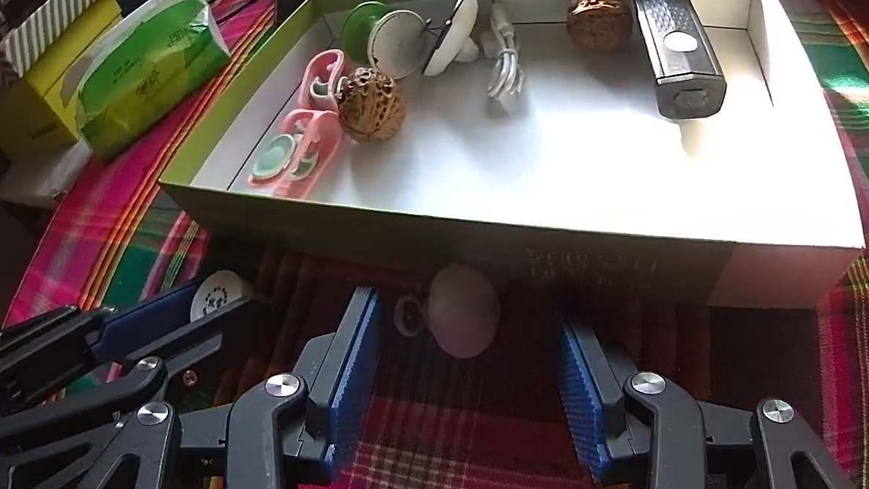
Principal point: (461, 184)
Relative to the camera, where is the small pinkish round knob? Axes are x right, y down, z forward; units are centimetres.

(0.1, 3.2, 11.3)

